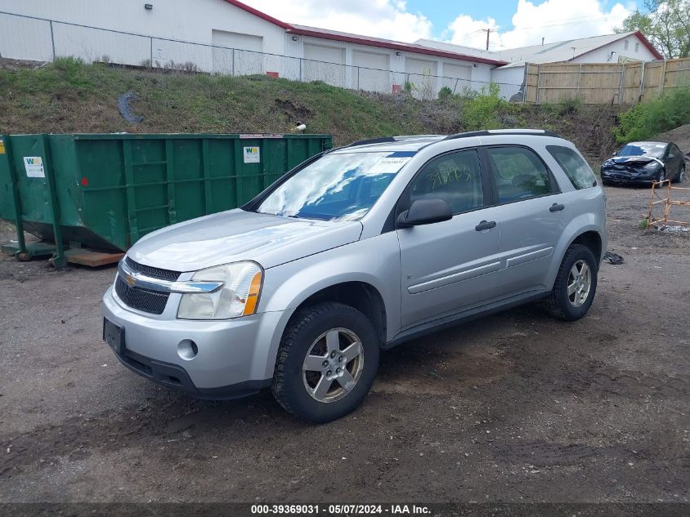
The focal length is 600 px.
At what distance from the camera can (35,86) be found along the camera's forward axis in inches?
647

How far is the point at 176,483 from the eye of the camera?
331 centimetres

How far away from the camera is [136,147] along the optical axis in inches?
351

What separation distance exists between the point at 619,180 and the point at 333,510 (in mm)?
19746

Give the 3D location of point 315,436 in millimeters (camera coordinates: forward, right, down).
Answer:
(3771, -184, 1127)

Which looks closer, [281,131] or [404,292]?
[404,292]

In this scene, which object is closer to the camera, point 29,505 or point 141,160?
point 29,505

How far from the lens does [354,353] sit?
3.97 m

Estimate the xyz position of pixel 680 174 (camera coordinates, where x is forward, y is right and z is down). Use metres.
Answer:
(20.87, 11.74, -2.95)

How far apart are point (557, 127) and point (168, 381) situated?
3071 cm

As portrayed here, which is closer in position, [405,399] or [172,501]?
[172,501]

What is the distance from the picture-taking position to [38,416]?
4.15m

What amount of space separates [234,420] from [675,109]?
2918cm

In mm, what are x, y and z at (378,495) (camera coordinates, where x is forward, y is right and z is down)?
(3158, 180, 1256)

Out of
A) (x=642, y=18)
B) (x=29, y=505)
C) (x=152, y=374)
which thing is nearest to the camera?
(x=29, y=505)

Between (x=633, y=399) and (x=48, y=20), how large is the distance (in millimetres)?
20649

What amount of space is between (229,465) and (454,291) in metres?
2.13

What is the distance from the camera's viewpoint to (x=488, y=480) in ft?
10.8

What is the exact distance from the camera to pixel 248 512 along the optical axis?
304 cm

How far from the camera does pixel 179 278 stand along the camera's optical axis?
3.59m

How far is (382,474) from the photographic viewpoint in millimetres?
3352

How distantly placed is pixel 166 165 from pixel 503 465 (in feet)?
24.5

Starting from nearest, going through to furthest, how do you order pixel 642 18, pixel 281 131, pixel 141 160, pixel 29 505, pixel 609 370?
pixel 29 505, pixel 609 370, pixel 141 160, pixel 281 131, pixel 642 18
